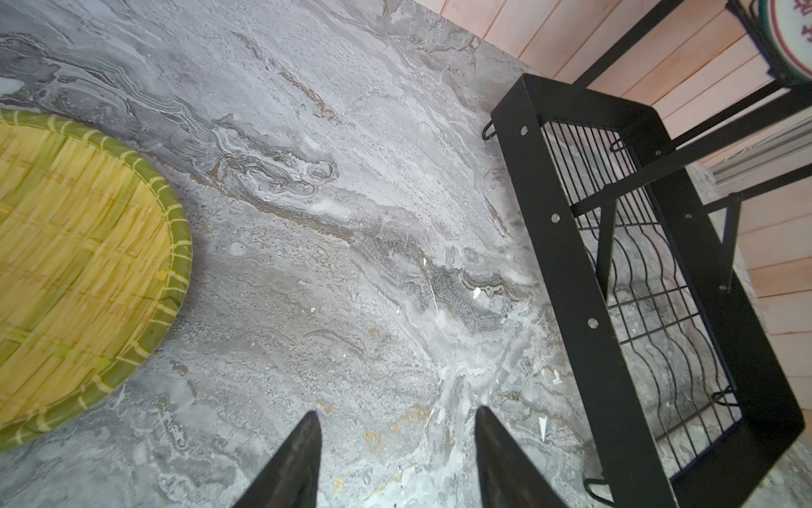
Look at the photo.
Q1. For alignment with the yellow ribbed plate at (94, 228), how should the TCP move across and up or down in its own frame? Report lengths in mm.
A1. Left by 189 mm, up by 26 mm

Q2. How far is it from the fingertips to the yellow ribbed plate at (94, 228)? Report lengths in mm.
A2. 220 mm

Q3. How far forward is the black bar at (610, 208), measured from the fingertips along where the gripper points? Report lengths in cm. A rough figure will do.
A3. 17 cm

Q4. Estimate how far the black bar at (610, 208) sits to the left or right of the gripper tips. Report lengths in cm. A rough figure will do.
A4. Right by 18 cm

